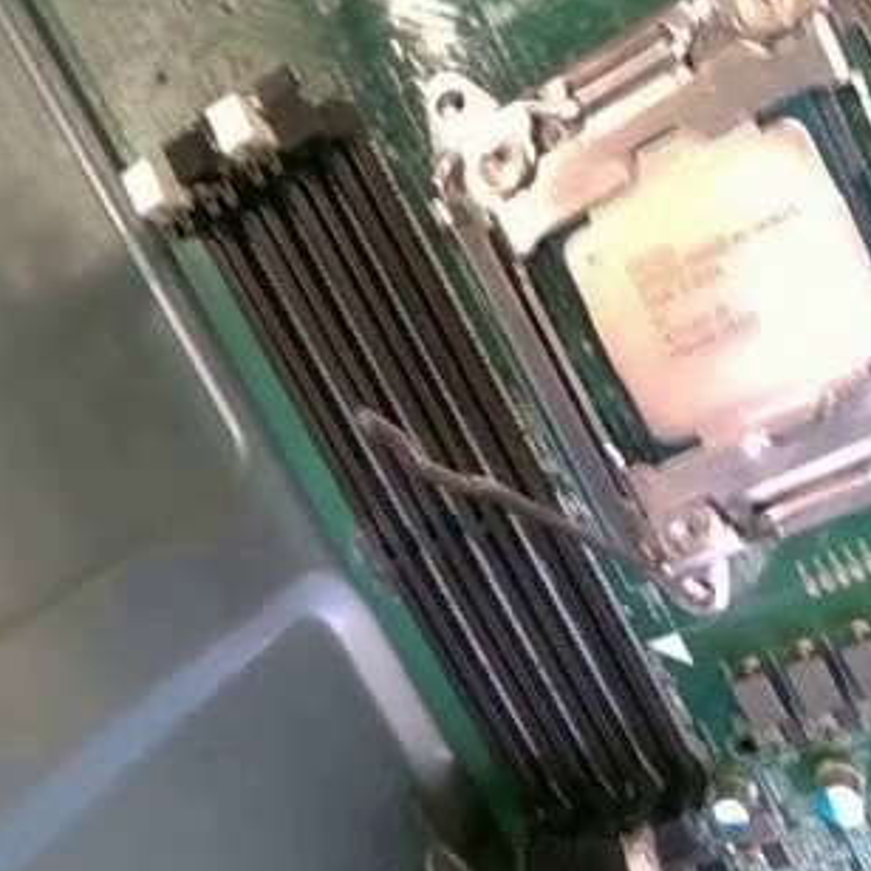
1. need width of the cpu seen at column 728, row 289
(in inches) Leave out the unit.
1.7
